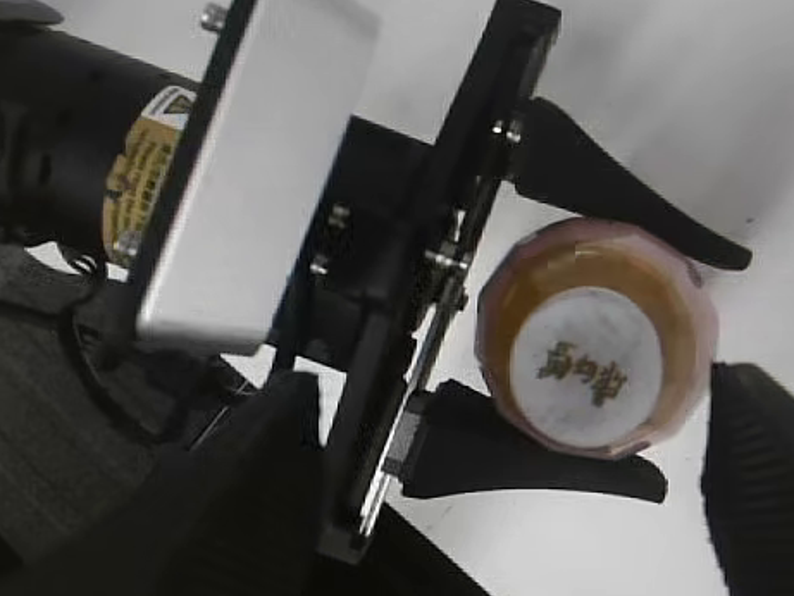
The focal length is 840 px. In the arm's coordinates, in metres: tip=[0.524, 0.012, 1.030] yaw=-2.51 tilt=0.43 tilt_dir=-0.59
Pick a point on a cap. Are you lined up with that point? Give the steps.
Cap: at (588, 359)
Where the gripper would land: (545, 382)
Gap right in the image ≈ 0.008 m
Gap up in the image ≈ 0.004 m
Image right, in the arm's axes = (cos(yaw), sin(yaw)) = (cos(-2.51), sin(-2.51)) = (-0.807, -0.590)
Image up, in the arm's axes = (-sin(yaw), cos(yaw)) = (0.590, -0.807)
Move = gap right × image right + gap up × image up = 0.008 × (-0.807, -0.590) + 0.004 × (0.590, -0.807) = (-0.004, -0.008) m
New position = tip + move = (0.524, 0.012) + (-0.004, -0.008) = (0.520, 0.004) m
Length of the move = √((-0.004)² + (-0.008)²) = 0.009 m
Lined up (within 0.02 m)? 0.009 < 0.02, so yes
